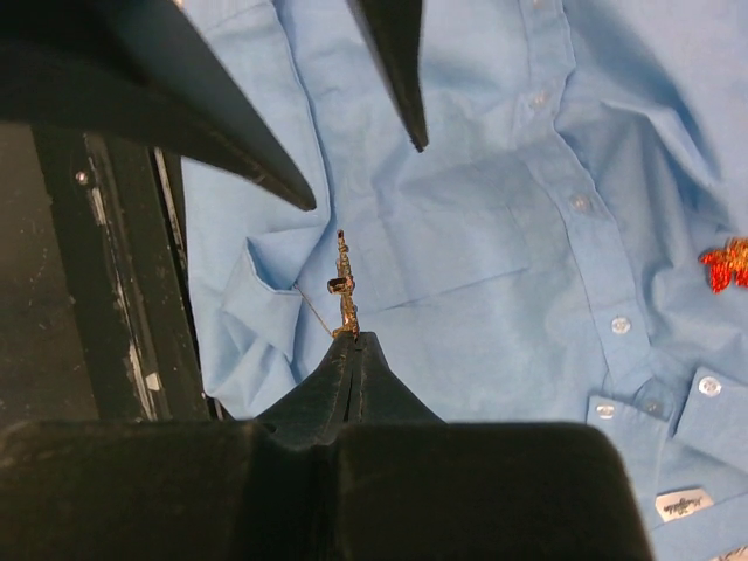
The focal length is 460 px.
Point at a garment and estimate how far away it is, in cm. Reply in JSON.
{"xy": [533, 286], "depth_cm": 31.2}
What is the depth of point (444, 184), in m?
0.322
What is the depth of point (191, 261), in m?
0.407
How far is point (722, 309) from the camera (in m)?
0.289
